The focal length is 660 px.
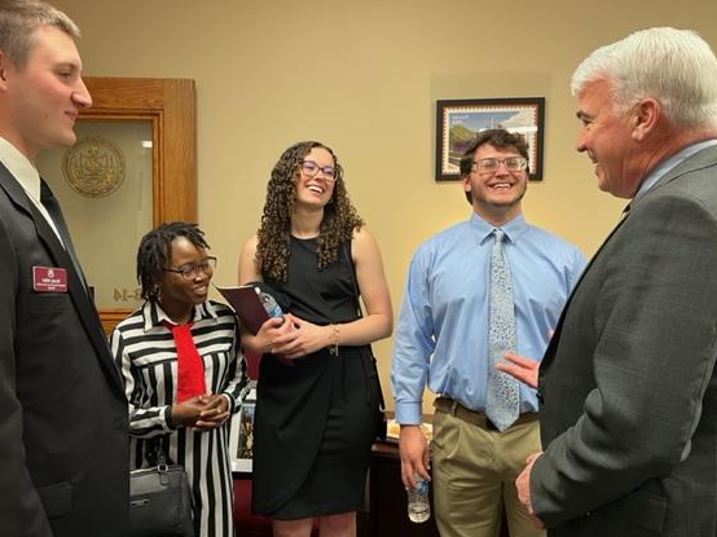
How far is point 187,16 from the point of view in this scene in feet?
10.4

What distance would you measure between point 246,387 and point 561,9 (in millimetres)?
2188

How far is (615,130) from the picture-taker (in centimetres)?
109

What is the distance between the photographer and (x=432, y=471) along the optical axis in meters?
2.06

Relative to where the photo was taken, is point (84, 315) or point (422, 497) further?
point (422, 497)

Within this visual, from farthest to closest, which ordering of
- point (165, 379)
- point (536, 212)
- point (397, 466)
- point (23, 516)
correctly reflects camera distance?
1. point (536, 212)
2. point (397, 466)
3. point (165, 379)
4. point (23, 516)

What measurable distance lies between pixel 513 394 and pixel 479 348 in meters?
0.15

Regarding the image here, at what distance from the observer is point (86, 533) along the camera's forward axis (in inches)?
45.3

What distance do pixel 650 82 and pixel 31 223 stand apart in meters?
1.02

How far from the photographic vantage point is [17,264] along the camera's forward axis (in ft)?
3.33

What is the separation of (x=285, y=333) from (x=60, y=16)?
102cm

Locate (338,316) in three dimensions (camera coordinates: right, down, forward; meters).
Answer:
(-0.06, 0.15, 2.03)

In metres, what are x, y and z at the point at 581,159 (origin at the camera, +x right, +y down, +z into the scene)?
(1.00, -0.49, 2.98)

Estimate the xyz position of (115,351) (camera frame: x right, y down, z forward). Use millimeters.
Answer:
(-626, 214, 1694)

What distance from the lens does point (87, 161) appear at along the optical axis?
328cm

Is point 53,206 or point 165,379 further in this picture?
point 165,379

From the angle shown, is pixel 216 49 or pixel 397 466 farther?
pixel 216 49

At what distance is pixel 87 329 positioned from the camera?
45.1 inches

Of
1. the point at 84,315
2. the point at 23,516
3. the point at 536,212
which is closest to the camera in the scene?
the point at 23,516

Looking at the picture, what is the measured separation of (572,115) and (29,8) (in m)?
2.43

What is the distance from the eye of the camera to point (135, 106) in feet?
10.1

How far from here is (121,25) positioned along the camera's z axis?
10.5 feet

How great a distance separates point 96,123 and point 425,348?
7.01 ft
